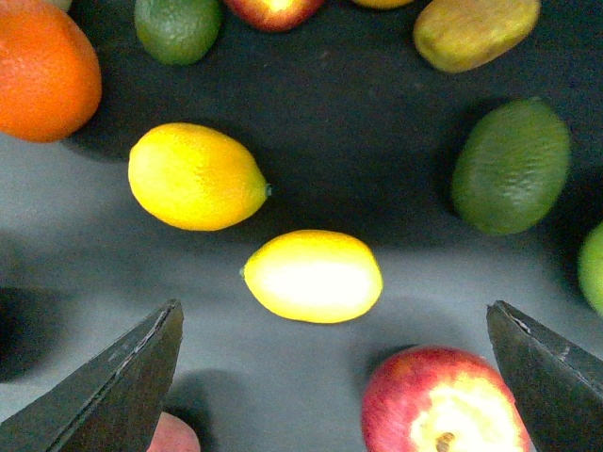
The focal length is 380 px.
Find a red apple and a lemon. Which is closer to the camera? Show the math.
Red apple: at (434, 397), depth ≈ 17.7 cm
Lemon: at (311, 275), depth ≈ 21.4 cm
Compare the depths: 17.7 < 21.4
Answer: red apple
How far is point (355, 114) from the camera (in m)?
0.264
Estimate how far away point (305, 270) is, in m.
0.215
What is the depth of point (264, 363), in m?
0.252
